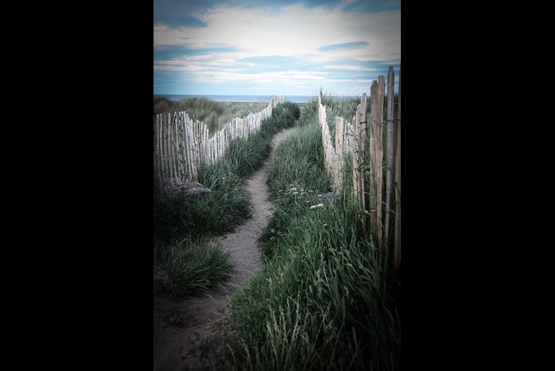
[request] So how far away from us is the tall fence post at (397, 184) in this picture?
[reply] The camera is 2.32 m from the tall fence post at (397, 184).
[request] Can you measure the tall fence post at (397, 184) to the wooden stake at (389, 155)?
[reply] roughly 0.19 m
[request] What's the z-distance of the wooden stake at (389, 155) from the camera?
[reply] Close to 2.25 m.
